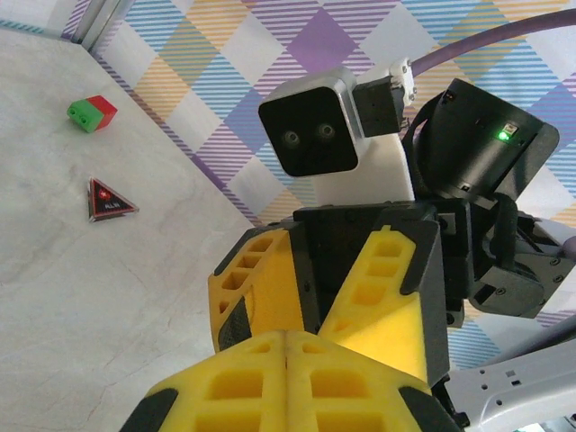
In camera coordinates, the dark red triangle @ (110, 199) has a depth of 418 mm.
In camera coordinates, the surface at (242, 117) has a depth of 670 mm.
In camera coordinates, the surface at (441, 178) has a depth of 208 mm.
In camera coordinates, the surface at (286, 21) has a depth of 602 mm.
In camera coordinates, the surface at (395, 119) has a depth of 148 mm.
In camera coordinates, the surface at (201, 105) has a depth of 681 mm.
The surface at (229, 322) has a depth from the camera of 126 mm.
